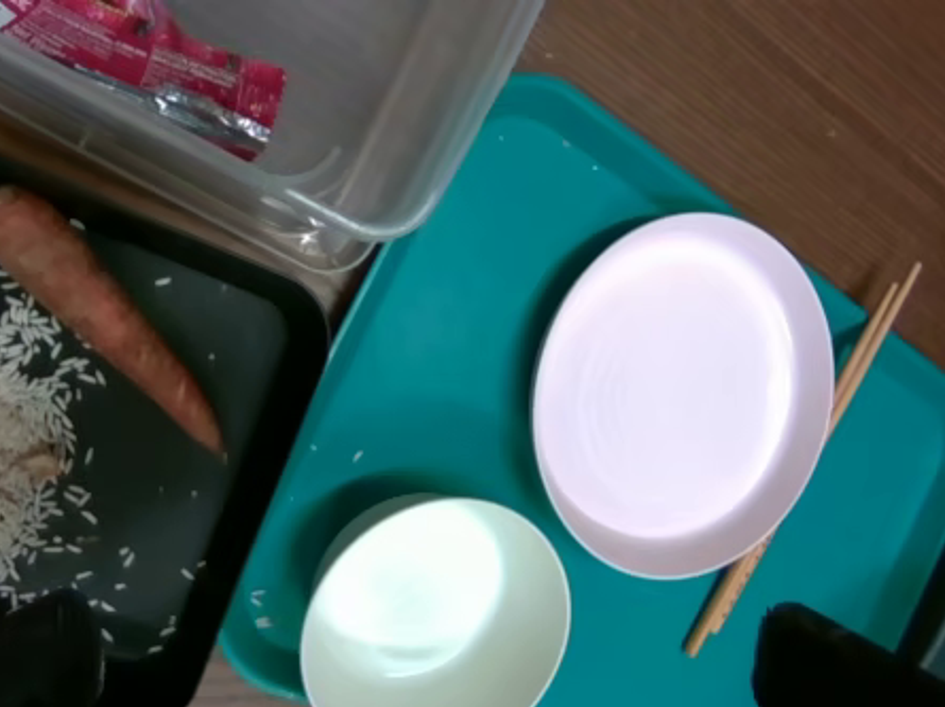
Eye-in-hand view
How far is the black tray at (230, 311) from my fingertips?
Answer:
21.6 cm
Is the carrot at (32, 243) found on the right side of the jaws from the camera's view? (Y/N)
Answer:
N
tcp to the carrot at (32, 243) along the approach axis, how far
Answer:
16.5 cm
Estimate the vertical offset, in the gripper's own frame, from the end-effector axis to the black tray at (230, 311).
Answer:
down: 2.6 cm
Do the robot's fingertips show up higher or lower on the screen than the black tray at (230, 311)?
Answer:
lower
